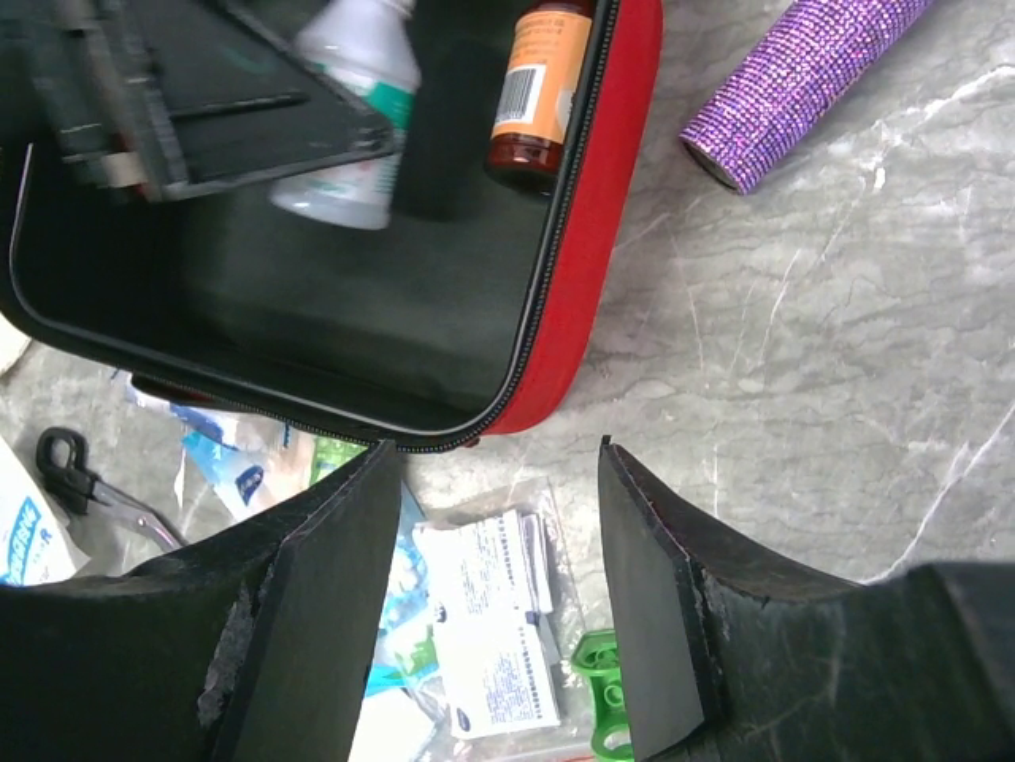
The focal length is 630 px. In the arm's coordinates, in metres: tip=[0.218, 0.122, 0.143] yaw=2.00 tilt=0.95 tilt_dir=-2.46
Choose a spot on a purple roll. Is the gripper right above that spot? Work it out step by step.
Purple roll: pixel (822, 43)
Spot straight below the gripper: (610, 428)
Gap right in the picture ~ 0.084 m
Gap up in the picture ~ 0.141 m
Picture right, in the arm's axes = (cos(yaw), sin(yaw)) = (cos(2.00), sin(2.00)) = (-0.416, 0.909)
Picture up, in the arm's axes = (-sin(yaw), cos(yaw)) = (-0.909, -0.416)
Move = gap right * picture right + gap up * picture up = 0.084 * (-0.416, 0.909) + 0.141 * (-0.909, -0.416) = (-0.163, 0.018) m
Goal = tip + move = (0.218, 0.122) + (-0.163, 0.018) = (0.055, 0.140) m
Distance to move = sqrt((-0.163)**2 + 0.018**2) = 0.164 m
Lined up (within 0.02 m)? 0.164 >= 0.02, so no
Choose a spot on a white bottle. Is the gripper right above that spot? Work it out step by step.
White bottle: pixel (357, 40)
Spot straight below the gripper: (610, 428)
Gap right in the picture ~ -0.072 m
Gap up in the picture ~ 0.141 m
Picture right, in the arm's axes = (cos(yaw), sin(yaw)) = (cos(2.00), sin(2.00)) = (-0.416, 0.909)
Picture up, in the arm's axes = (-sin(yaw), cos(yaw)) = (-0.909, -0.416)
Move = gap right * picture right + gap up * picture up = -0.072 * (-0.416, 0.909) + 0.141 * (-0.909, -0.416) = (-0.098, -0.124) m
Goal = tip + move = (0.218, 0.122) + (-0.098, -0.124) = (0.120, -0.002) m
Distance to move = sqrt((-0.098)**2 + (-0.124)**2) = 0.158 m
Lined up (within 0.02 m)? 0.158 >= 0.02, so no
